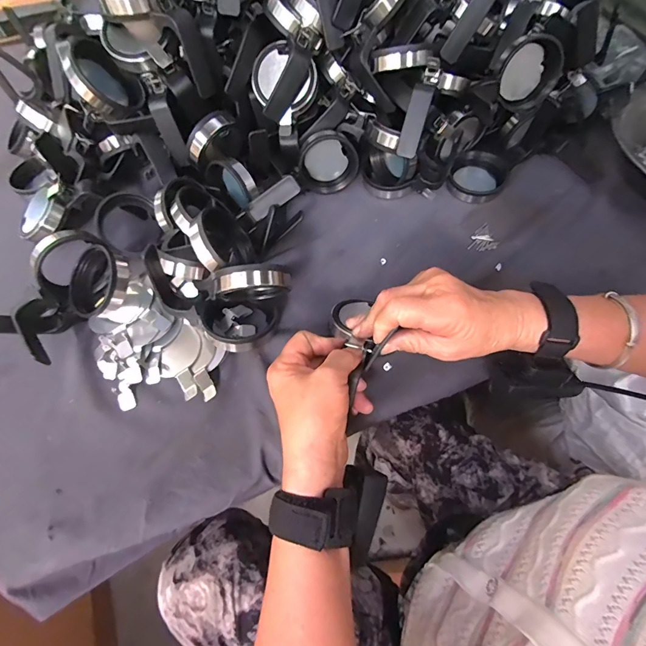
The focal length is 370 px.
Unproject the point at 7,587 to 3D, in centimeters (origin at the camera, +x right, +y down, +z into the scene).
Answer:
(-24.4, 20.5, 28.6)

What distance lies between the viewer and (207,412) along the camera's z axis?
1.113ft

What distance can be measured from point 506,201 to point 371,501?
381mm

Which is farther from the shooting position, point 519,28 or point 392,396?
point 519,28

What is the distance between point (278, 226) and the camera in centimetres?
42.0

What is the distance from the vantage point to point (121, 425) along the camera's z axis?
0.336 metres

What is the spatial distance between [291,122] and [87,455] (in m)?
0.389

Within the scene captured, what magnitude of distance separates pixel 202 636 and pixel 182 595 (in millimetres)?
41

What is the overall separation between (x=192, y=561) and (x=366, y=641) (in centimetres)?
18.0

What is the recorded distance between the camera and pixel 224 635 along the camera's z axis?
316 millimetres

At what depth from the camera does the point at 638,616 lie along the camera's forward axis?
17.5cm

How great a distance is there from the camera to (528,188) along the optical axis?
458 mm

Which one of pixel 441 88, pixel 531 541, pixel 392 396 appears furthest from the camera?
pixel 441 88

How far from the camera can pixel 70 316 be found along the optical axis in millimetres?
365

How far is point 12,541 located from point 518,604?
375mm

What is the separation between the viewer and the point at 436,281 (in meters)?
0.275

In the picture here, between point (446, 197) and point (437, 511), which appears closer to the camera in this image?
point (437, 511)

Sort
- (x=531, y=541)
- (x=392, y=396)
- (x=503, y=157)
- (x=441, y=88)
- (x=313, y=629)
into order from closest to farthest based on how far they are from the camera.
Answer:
1. (x=313, y=629)
2. (x=531, y=541)
3. (x=392, y=396)
4. (x=441, y=88)
5. (x=503, y=157)

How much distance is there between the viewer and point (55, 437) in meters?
0.334

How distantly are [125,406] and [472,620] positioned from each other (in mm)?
325

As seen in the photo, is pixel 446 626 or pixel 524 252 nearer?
pixel 446 626

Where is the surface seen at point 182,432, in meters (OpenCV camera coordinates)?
(-0.127, 0.099, 0.333)

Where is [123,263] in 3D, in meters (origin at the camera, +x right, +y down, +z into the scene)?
(-0.199, -0.059, 0.366)
